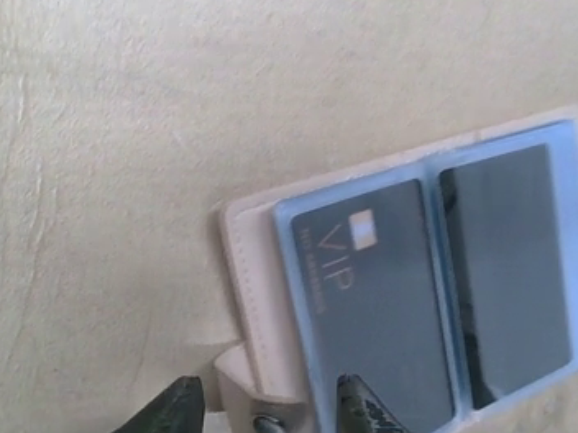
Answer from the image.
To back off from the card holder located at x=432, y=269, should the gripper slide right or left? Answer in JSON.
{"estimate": "left"}
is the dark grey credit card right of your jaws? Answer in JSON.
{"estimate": true}
